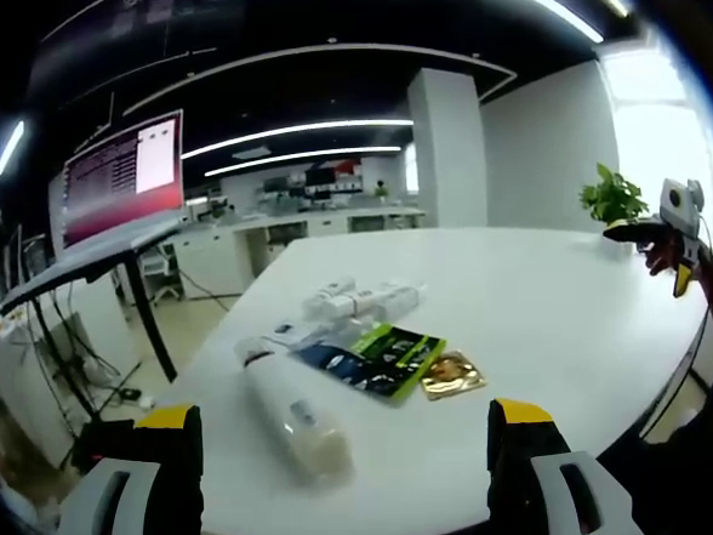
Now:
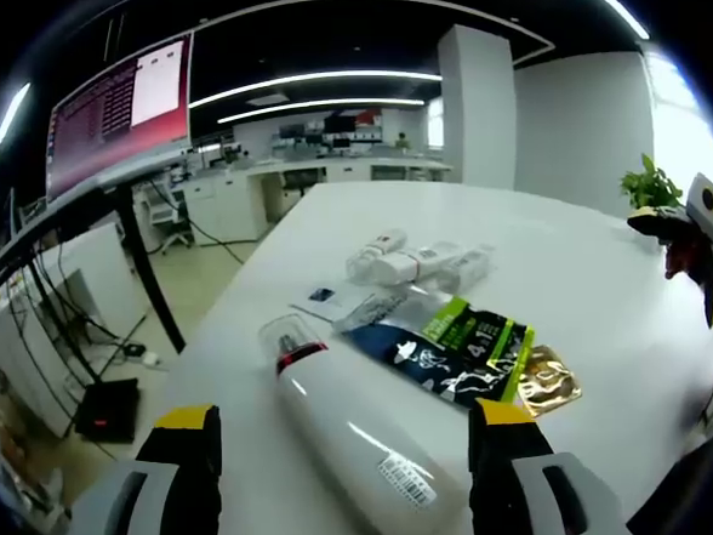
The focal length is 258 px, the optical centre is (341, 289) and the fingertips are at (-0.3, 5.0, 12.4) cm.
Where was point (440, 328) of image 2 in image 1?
[364, 345]
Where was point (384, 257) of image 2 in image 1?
[331, 299]
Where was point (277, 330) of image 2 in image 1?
[247, 344]
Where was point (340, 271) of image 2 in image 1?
[301, 312]
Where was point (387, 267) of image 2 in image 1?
[330, 306]
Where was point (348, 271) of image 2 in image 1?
[304, 311]
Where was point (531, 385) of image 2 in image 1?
[434, 378]
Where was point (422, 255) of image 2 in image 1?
[359, 295]
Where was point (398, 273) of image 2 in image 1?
[338, 309]
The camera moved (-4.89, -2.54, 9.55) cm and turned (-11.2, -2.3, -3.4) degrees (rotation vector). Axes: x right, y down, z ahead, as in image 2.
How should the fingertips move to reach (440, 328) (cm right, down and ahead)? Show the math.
Match in image 1: (364, 345)
Lens distortion: too large to triangulate
Estimated depth: about 21.4 cm
Right of the camera: about 8.8 cm
Down from the camera: about 3.5 cm
From the fingertips = (right, down, depth) - fingertips = (8.8, 3.5, 21.4) - (-0.3, 5.0, 12.4) = (9.1, -1.5, 9.0) cm
Would the fingertips close on that exact spot? no
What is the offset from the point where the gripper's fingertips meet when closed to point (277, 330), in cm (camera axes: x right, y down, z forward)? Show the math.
Match in image 1: (247, 344)
Lens distortion: too large to triangulate
Estimated depth: about 17.6 cm
Right of the camera: about -4.5 cm
Down from the camera: about 2.9 cm
From the fingertips = (right, down, depth) - fingertips = (-4.5, 2.9, 17.6) - (-0.3, 5.0, 12.4) = (-4.2, -2.1, 5.2) cm
Would the fingertips close on that exact spot? no
